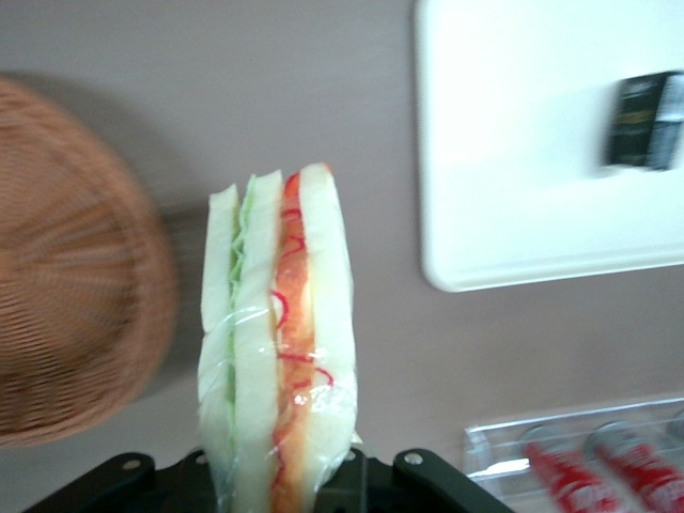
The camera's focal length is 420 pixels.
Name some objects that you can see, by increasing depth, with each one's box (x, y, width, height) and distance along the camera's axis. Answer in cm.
- black box: [604, 72, 80, 98], 31.9 cm
- white tray: [416, 0, 268, 292], 34.9 cm
- brown wicker basket: [0, 78, 176, 369], 35.0 cm
- red soda can: [588, 422, 96, 91], 39.4 cm
- red soda can: [520, 425, 112, 88], 41.2 cm

